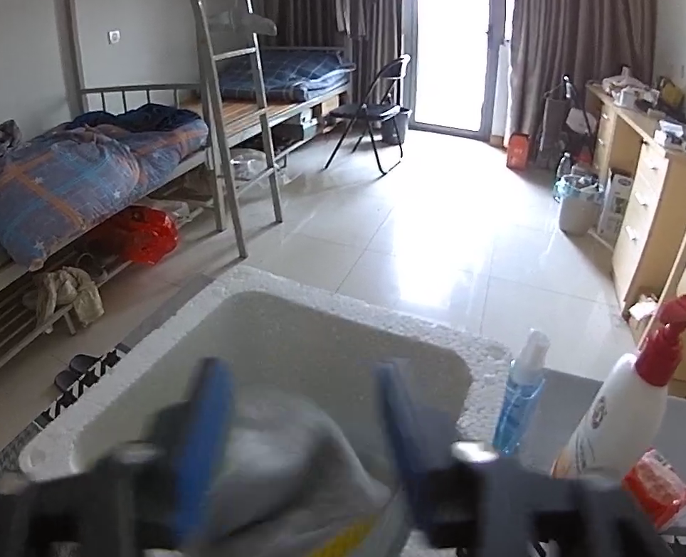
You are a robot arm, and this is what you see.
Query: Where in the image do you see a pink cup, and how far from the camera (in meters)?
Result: I can't find the pink cup in this picture.
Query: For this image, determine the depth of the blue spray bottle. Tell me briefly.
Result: The blue spray bottle sits about 0.29 metres away.
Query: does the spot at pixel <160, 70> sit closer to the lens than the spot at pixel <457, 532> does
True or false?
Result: False.
